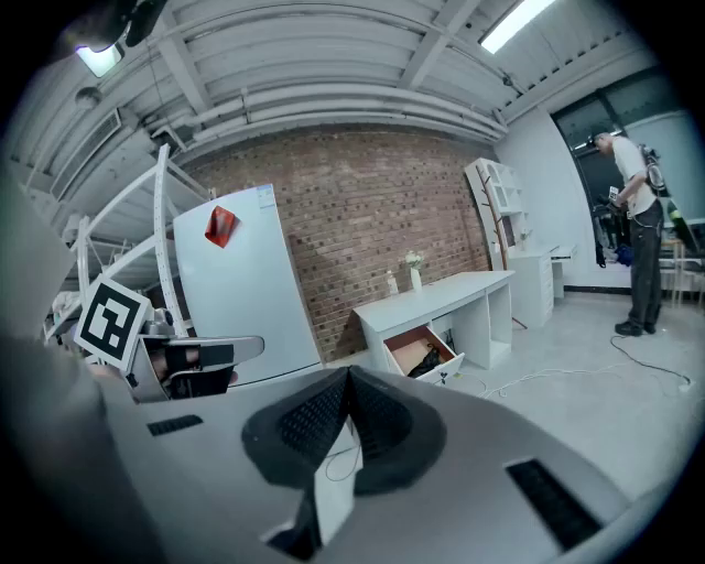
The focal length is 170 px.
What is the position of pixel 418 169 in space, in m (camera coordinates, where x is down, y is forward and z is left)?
(-1.178, 1.439, -0.678)

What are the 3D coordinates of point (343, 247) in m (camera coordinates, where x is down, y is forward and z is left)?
(-0.292, 1.299, 0.068)

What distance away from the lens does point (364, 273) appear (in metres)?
1.343

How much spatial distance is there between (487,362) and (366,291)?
1147mm

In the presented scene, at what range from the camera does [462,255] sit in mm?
1578

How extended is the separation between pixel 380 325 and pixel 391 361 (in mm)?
200

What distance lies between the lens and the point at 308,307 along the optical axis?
125.4cm

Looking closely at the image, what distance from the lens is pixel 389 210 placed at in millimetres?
1378

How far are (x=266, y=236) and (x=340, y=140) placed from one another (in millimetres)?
1325

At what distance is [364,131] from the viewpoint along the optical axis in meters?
1.305

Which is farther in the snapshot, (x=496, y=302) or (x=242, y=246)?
(x=496, y=302)

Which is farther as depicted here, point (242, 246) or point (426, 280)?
point (426, 280)

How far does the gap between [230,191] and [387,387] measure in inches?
64.28

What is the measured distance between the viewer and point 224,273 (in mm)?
588

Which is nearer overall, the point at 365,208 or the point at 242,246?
the point at 242,246

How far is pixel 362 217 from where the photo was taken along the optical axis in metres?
1.327

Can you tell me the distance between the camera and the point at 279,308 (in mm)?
644
